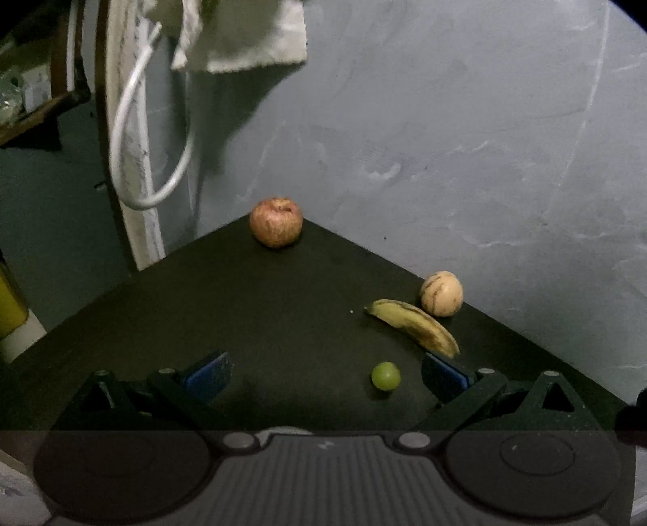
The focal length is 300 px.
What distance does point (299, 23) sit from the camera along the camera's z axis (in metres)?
0.28

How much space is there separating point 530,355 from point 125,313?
0.48m

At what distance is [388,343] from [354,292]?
0.08m

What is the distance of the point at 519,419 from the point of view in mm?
62

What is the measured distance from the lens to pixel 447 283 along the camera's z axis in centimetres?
31.5

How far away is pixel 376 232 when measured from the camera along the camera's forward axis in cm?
40.0

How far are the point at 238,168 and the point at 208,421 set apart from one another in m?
0.49

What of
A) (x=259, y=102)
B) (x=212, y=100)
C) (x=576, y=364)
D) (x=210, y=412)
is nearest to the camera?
(x=210, y=412)

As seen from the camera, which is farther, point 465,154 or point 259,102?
point 259,102

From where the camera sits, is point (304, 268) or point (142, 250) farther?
point (142, 250)

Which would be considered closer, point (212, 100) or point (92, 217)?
point (212, 100)

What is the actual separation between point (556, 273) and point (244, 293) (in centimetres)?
36.4

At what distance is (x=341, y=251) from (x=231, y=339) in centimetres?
19.6

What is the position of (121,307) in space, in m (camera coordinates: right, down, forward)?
(-0.223, 0.029, 0.268)

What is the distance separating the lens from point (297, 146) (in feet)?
1.30

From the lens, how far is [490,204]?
11.59 inches

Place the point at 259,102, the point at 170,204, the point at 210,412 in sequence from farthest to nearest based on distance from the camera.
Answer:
1. the point at 170,204
2. the point at 259,102
3. the point at 210,412

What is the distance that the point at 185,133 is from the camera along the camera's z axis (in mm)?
495

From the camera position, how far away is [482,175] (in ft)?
0.93

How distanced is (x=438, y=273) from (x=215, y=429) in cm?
30.7

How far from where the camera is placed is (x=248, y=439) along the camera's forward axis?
0.198ft

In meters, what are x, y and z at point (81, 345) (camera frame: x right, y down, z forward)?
(-0.249, 0.066, 0.221)

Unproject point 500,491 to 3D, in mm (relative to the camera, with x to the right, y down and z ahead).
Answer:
(30, 37, 36)
